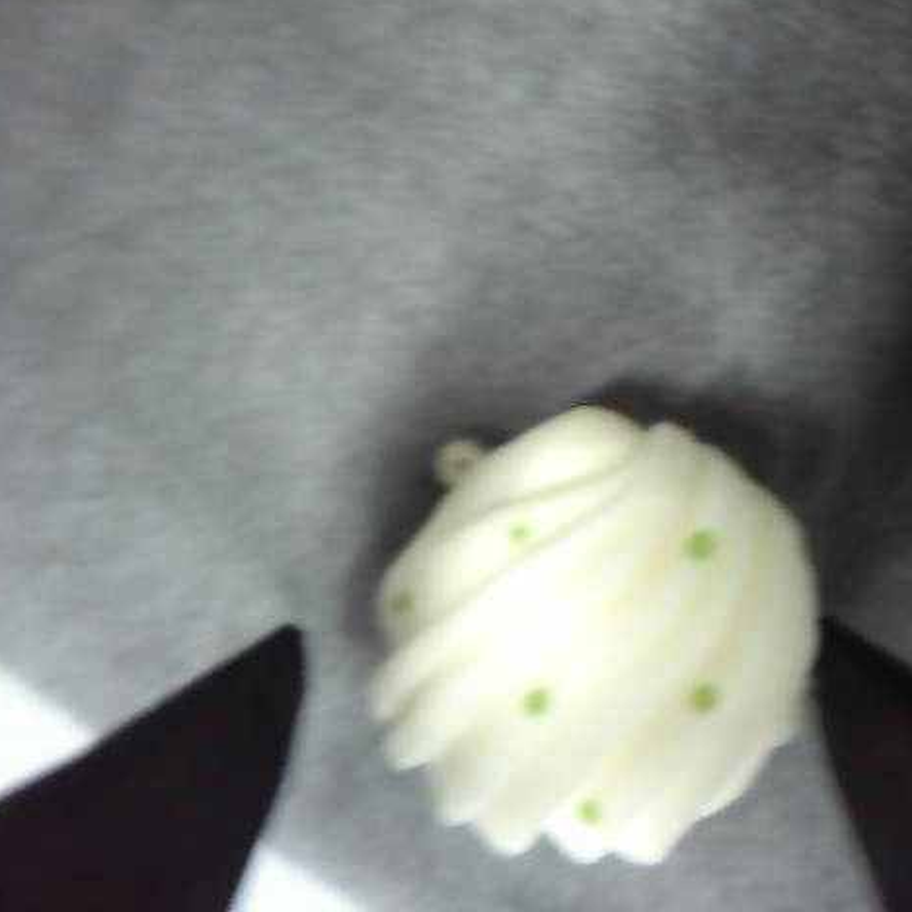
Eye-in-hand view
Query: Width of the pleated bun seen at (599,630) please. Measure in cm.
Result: 5.5 cm
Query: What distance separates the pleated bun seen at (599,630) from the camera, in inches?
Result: 3.9 in
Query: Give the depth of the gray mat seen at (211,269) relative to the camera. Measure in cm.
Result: 12.2 cm
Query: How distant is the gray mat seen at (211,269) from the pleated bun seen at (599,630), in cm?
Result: 7.3 cm
